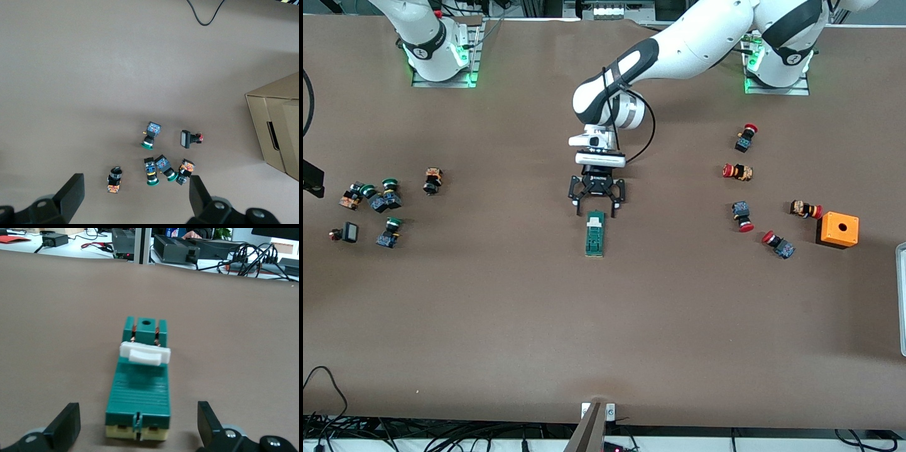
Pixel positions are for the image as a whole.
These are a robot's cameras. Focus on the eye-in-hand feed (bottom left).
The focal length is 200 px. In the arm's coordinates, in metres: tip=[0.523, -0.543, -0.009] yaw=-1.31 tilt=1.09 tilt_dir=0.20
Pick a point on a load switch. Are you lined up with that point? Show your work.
Load switch: pixel (140, 393)
Where the gripper would land if lowered vertically: (139, 406)
Error right in the picture: about -0.001 m
Error up in the picture: about -0.011 m, ignoring height (the point only appears above the landing spot because of the viewpoint)
Picture right, in the arm's axes = (cos(yaw), sin(yaw)) = (cos(-1.31), sin(-1.31)) = (0.258, -0.966)
Picture up, in the arm's axes = (-sin(yaw), cos(yaw)) = (0.966, 0.258)
Move = error right * picture right + error up * picture up = -0.001 * (0.258, -0.966) + (-0.011) * (0.966, 0.258) = (-0.011, -0.002) m
New position = tip + move = (0.523, -0.543) + (-0.011, -0.002) = (0.512, -0.545) m
Distance to move = sqrt((-0.011)^2 + (-0.002)^2) = 0.011 m
Lined up (within 0.02 m)? 0.011 < 0.02, so yes
